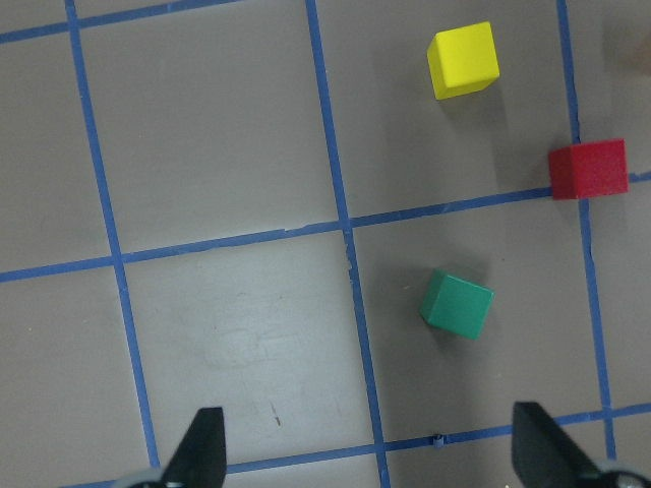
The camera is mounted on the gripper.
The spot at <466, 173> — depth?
47.6 cm
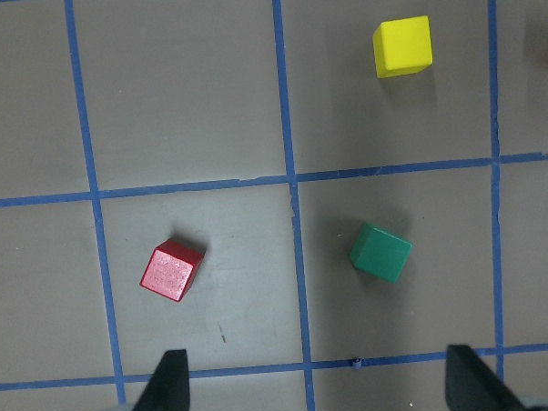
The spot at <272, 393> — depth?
53.7 cm
